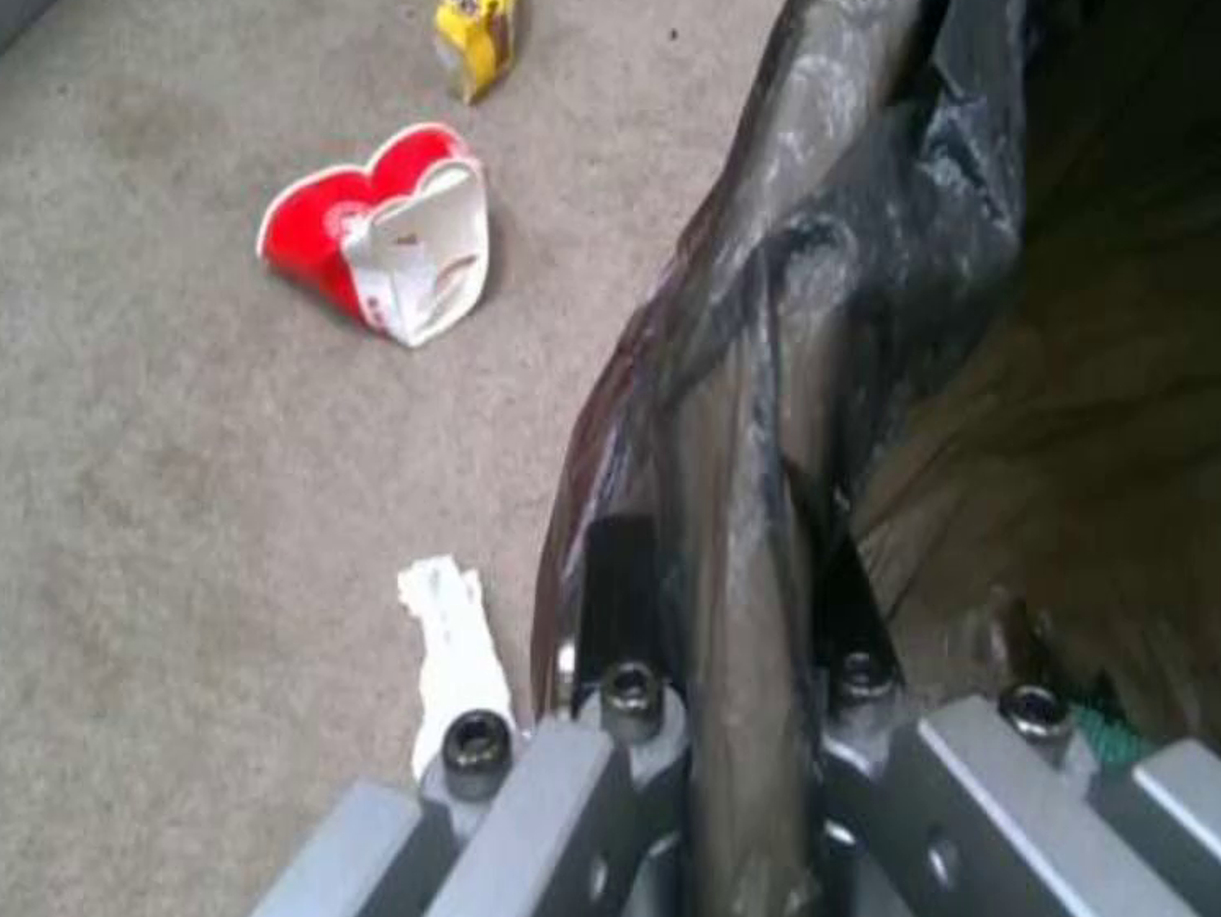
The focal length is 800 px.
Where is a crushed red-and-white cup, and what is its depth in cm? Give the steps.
Position in the image: (385, 236)
Edge pixels: (306, 287), (485, 202)
Apparent size = √((485 - 306)² + (287 - 202)²) = 198 px
True size ≈ 11.4 cm
Depth = focal length · true size / apparent size = 800 · 11.4 / 198 = 46.1 cm
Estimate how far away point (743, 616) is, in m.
0.102
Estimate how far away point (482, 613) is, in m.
0.411
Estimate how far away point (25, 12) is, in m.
0.597
